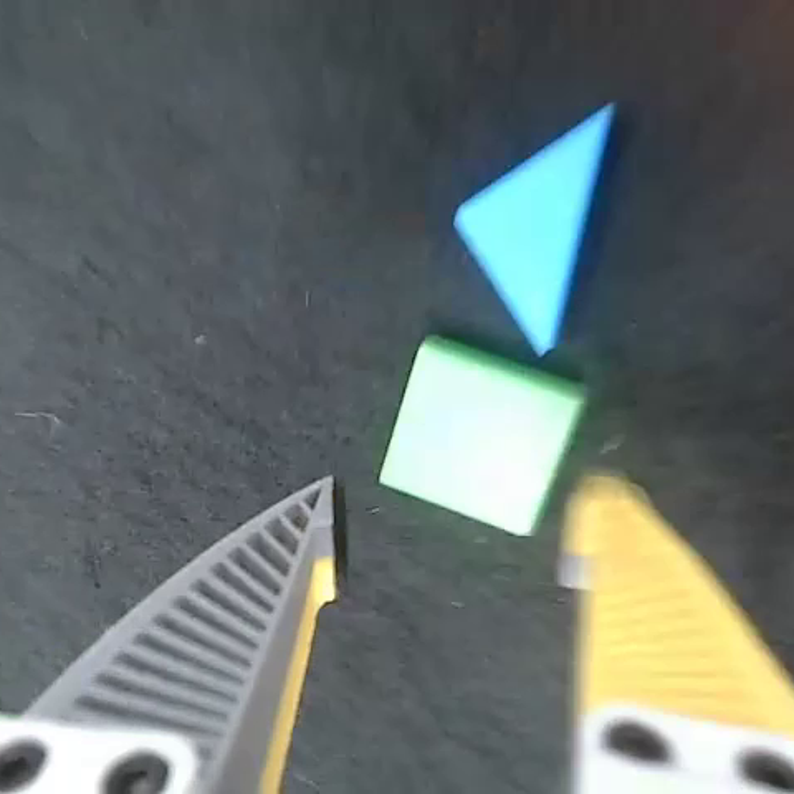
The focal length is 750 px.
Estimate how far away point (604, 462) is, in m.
0.172
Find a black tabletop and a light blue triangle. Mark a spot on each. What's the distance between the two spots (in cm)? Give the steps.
Black tabletop: at (118, 248), depth ≈ 20.2 cm
Light blue triangle: at (546, 225), depth ≈ 14.7 cm
Gap in the image plane ≈ 10.5 cm
Depth gap = 20.2 - 14.7 = 5.5 cm
Straight-line distance = √(gap in the image plane² + depth gap²) = √(10.5² + 5.5²) = 11.9 cm
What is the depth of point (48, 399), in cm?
22.8
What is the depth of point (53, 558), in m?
0.252
